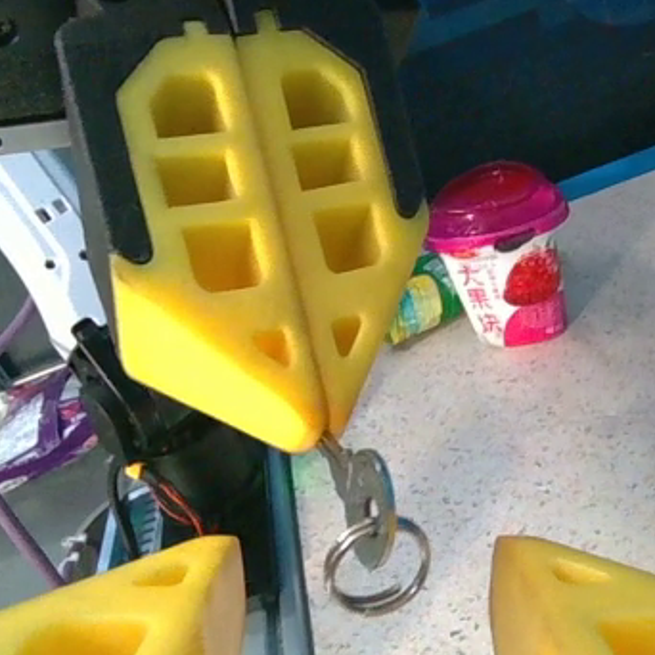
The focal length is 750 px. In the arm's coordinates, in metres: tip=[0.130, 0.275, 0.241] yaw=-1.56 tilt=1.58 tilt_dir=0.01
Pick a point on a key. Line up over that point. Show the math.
Key: pixel (359, 470)
Where the gripper would land: below the image
Gap right in the image ~ -0.001 m
Gap up in the image ~ 0.023 m
Image right, in the arm's axes = (cos(yaw), sin(yaw)) = (cos(-1.56), sin(-1.56)) = (0.011, -1.000)
Image up, in the arm's axes = (-sin(yaw), cos(yaw)) = (1.000, 0.011)
Move = gap right * image right + gap up * image up = -0.001 * (0.011, -1.000) + 0.023 * (1.000, 0.011) = (0.023, 0.001) m
Goal = tip + move = (0.130, 0.275) + (0.023, 0.001) = (0.153, 0.276) m
Distance to move = sqrt(0.023**2 + 0.001**2) = 0.023 m
Already lined up (within 0.02 m)? 0.023 >= 0.02, so no
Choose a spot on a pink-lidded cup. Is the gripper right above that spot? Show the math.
Pink-lidded cup: pixel (495, 221)
Where the gripper would land: below the image
Gap right in the image ~ 0.053 m
Gap up in the image ~ 0.385 m
Image right, in the arm's axes = (cos(yaw), sin(yaw)) = (cos(-1.56), sin(-1.56)) = (0.011, -1.000)
Image up, in the arm's axes = (-sin(yaw), cos(yaw)) = (1.000, 0.011)
Move = gap right * image right + gap up * image up = 0.053 * (0.011, -1.000) + 0.385 * (1.000, 0.011) = (0.386, -0.049) m
Goal = tip + move = (0.130, 0.275) + (0.386, -0.049) = (0.516, 0.226) m
Distance to move = sqrt(0.386**2 + (-0.049)**2) = 0.389 m
Lined up (within 0.02 m)? 0.389 >= 0.02, so no
